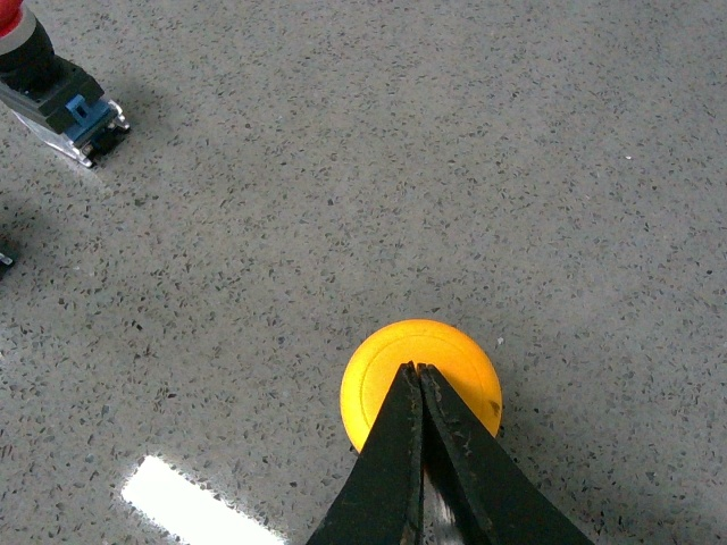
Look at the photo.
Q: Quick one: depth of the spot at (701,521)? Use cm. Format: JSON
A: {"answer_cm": 16.0}
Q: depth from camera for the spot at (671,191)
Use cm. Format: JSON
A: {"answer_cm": 21.1}
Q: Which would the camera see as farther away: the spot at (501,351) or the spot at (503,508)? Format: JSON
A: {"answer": "spot at (501,351)"}
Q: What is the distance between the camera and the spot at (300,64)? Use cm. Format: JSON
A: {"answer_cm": 24.2}
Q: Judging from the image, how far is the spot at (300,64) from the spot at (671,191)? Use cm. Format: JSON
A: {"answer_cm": 19.7}
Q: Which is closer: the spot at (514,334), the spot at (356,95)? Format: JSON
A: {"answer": "spot at (514,334)"}
